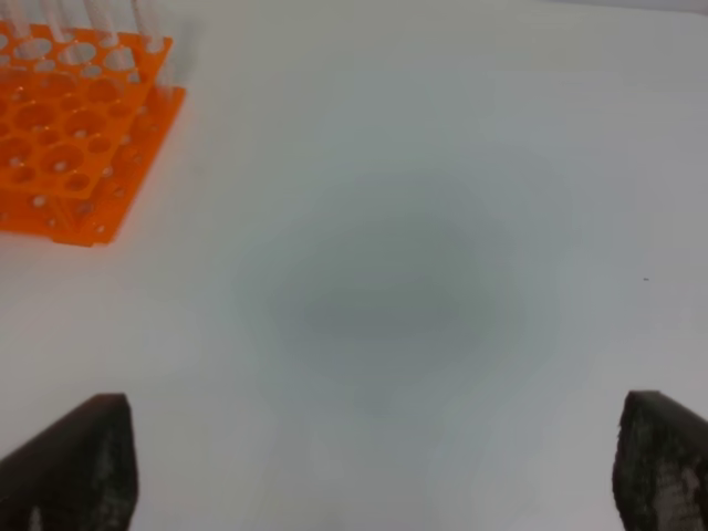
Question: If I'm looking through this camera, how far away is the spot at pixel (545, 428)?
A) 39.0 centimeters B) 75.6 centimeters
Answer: A

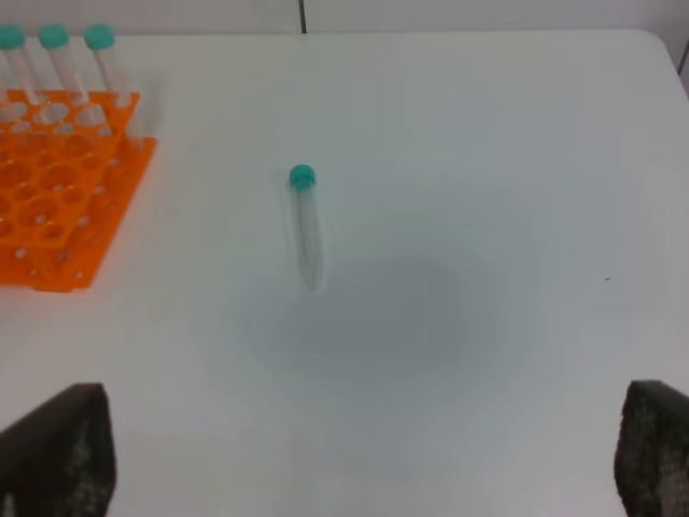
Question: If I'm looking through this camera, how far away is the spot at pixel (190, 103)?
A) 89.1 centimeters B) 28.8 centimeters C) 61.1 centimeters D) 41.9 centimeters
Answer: C

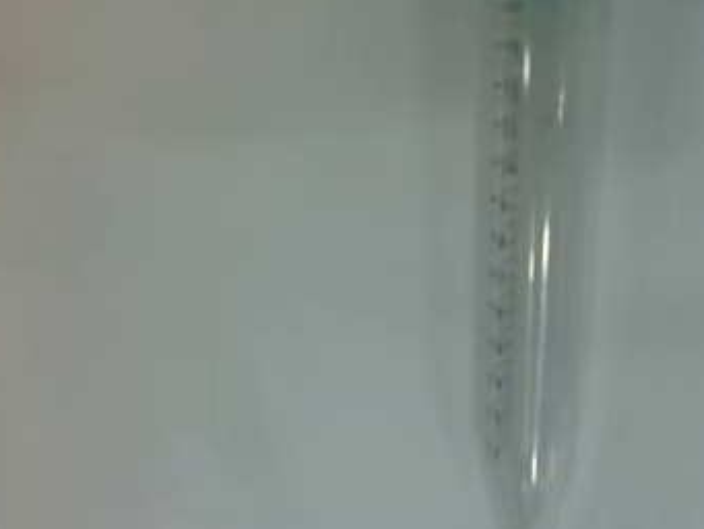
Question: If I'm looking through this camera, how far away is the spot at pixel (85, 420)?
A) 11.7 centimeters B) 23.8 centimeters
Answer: B

